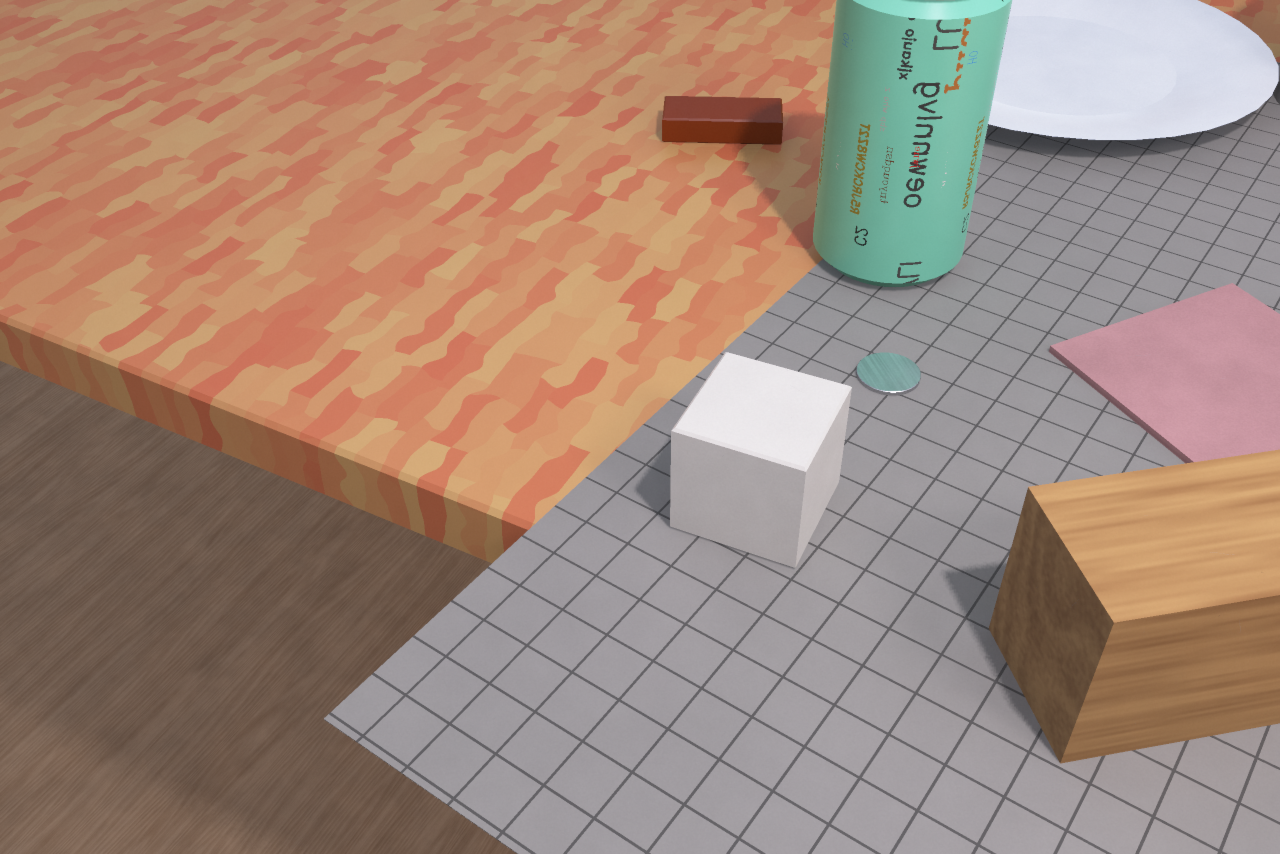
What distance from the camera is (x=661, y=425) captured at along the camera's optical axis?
0.451m

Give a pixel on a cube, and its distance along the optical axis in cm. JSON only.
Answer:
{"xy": [758, 457], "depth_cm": 37.2}

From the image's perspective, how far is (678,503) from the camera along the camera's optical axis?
0.401m

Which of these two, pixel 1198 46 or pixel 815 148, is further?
pixel 1198 46

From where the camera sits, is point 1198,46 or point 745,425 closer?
point 745,425

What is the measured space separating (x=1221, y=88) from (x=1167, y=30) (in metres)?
0.080

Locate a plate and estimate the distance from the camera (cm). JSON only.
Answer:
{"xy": [1127, 69], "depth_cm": 66.7}

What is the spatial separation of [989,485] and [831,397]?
0.075 m

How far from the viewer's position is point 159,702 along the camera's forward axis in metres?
1.424

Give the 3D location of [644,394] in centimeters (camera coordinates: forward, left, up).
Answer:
(46.5, -0.2, 1.2)

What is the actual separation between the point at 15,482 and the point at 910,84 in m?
1.608

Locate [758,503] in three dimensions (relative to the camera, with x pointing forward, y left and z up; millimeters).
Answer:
(385, -38, -24)

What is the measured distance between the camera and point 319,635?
1498 mm

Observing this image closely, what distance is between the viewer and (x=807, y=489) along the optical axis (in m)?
0.377

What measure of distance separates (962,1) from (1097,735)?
0.259 m

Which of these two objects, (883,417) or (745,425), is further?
(883,417)

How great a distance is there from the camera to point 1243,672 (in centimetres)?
32.8

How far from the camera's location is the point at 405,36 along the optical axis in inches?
28.29

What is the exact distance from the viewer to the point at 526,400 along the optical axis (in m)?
0.463
